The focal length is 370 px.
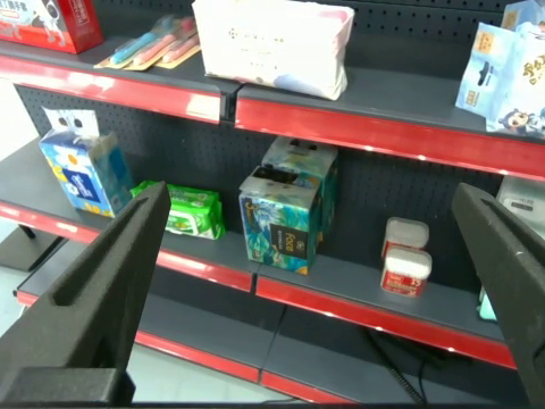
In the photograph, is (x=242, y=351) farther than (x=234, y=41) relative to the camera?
Yes

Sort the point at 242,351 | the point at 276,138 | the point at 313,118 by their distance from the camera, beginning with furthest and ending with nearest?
the point at 242,351 > the point at 276,138 > the point at 313,118

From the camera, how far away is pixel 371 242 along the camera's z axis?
0.793 m

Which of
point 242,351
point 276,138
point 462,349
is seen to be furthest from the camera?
point 242,351

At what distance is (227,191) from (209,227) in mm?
132

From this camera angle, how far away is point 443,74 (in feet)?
1.760

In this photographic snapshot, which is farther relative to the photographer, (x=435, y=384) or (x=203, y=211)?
(x=435, y=384)

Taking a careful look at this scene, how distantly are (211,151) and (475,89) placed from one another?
0.557 m

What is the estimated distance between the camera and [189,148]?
2.850 ft

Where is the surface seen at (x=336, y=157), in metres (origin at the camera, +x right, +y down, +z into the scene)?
(0.127, -0.092, 0.734)

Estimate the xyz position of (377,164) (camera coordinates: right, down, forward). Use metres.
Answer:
(0.212, -0.081, 0.749)

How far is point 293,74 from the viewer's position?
47.5 cm

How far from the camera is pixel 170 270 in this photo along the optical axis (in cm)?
112.9

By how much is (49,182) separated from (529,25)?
99.0cm

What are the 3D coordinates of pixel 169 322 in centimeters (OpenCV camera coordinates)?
(-27.3, 31.5, 101.1)

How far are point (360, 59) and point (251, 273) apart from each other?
433mm

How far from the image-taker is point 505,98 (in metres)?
0.396

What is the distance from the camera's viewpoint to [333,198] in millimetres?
783

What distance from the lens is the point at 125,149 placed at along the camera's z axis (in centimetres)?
94.2

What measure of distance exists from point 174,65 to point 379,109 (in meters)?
0.309

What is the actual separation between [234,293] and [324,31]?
2.651ft

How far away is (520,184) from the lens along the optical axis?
2.252 feet

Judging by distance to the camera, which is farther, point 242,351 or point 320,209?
point 242,351
